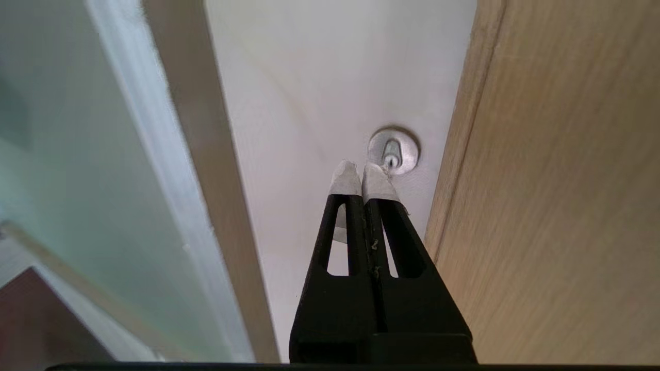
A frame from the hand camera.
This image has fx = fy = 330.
**Question:** Please determine how far apart pixel [57, 336] and pixel [25, 277] are.
(A) 29 cm
(B) 16 cm
**Answer:** B

**Question:** How far into the scene is pixel [16, 249], counting from the camera?
(A) 111 cm
(B) 59 cm
(C) 208 cm
(D) 389 cm
**Answer:** B

**Question:** Need depth of pixel [57, 336] from the camera.
(A) 133 cm
(B) 70 cm
**Answer:** B

**Question:** Find the distance between pixel [30, 287] and pixel [18, 206].
(A) 17 cm
(B) 28 cm
**Answer:** A

**Question:** Can you tell how far pixel [18, 206] is from the camera?
(A) 58 cm
(B) 272 cm
(C) 126 cm
**Answer:** A

**Question:** Tell me how far into the scene pixel [41, 284] sits, measured from the camera.
(A) 25 cm
(B) 65 cm
(C) 15 cm
(D) 40 cm
**Answer:** B

